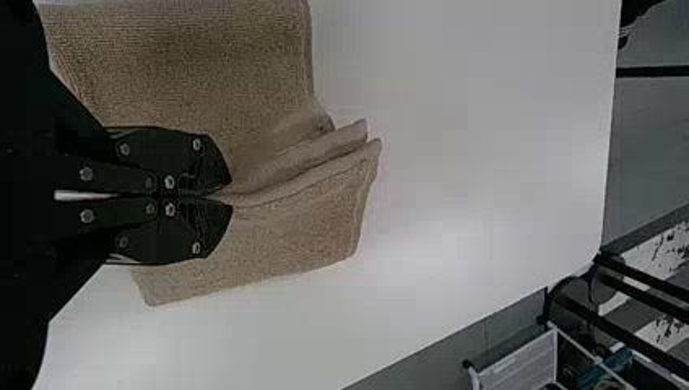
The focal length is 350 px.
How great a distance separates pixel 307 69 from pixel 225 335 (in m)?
0.271

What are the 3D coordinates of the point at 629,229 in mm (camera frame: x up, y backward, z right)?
(-212, -2030, 1626)

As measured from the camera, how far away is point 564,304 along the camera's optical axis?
73.77 inches

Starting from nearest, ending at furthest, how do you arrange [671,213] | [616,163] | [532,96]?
[532,96]
[616,163]
[671,213]

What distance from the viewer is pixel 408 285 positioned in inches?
16.66

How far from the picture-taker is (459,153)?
39.9cm

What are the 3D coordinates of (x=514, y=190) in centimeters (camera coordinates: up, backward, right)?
(0.3, -44.4, 20.8)

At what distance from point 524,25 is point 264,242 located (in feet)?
1.175

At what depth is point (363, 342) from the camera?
16.54 inches

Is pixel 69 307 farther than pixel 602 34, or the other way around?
pixel 602 34

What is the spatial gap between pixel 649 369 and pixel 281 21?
2.735 m

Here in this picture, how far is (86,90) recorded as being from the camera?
0.244m

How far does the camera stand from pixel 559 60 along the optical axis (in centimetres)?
41.3

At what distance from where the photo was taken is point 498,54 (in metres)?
0.381

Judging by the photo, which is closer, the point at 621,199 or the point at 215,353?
the point at 215,353

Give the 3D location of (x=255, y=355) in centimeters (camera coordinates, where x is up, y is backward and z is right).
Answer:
(-17.1, -37.2, -9.9)

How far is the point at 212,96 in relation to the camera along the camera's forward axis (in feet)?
0.904

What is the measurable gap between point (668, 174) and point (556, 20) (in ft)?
7.499

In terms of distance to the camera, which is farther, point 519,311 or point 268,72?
point 519,311

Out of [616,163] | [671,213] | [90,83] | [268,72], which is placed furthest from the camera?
[671,213]

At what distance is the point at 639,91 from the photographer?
1.728m

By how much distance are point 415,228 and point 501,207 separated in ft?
0.408

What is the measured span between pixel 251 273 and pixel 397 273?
0.170 meters
